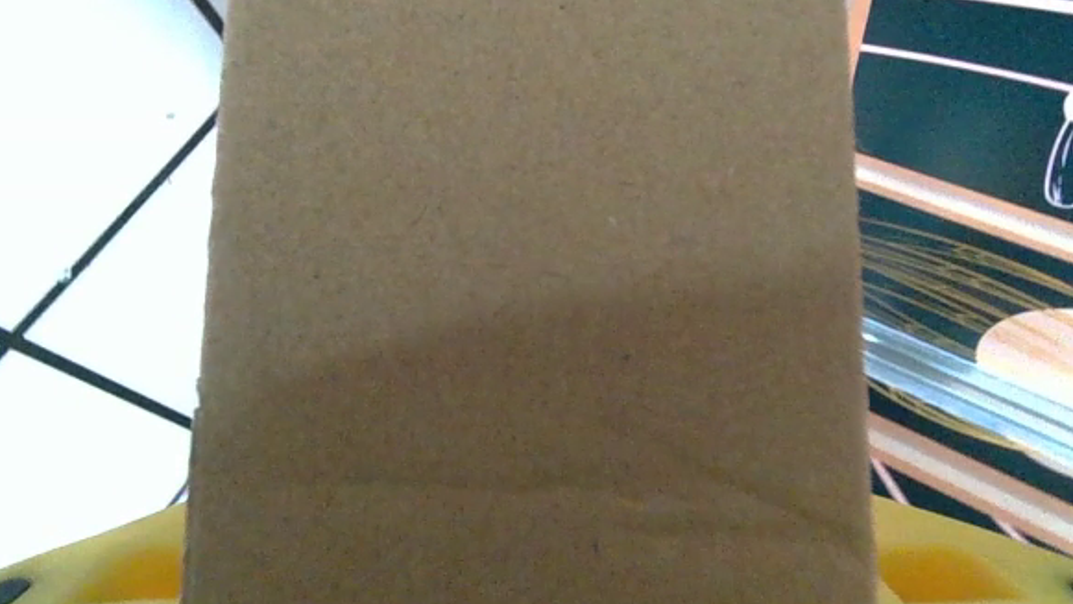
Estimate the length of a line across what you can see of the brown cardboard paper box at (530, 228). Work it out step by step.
Actual size ≈ 5.3 cm
Endpoints: (215, 229), (854, 227)
Apparent size = √((854 - 215)² + (229 - 227)²) = 639 px
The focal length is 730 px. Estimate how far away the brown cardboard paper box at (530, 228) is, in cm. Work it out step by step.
Depth = focal length · actual size / apparent size = 730 · 5.3 / 639 = 6.1 cm
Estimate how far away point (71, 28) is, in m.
0.177
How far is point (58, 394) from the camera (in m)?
0.211
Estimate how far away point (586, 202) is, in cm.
6.1
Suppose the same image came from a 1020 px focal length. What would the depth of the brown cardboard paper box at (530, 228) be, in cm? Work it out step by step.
Depth = focal length · actual size / apparent size = 1020 · 5.3 / 639 = 8.5 cm
